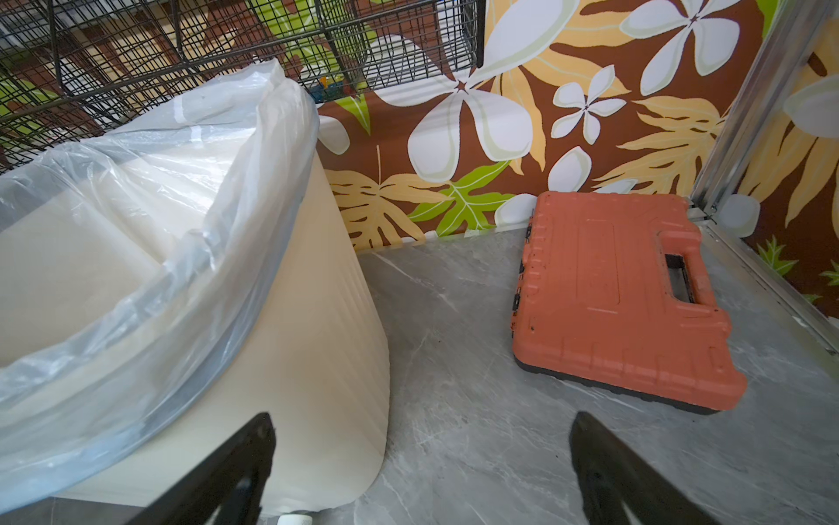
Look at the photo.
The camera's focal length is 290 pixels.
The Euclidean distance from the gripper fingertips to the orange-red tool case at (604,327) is 28.2 cm.
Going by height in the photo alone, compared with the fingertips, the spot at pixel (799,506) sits lower.
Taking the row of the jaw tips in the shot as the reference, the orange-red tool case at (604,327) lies above it.
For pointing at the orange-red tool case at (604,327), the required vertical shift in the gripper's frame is down.
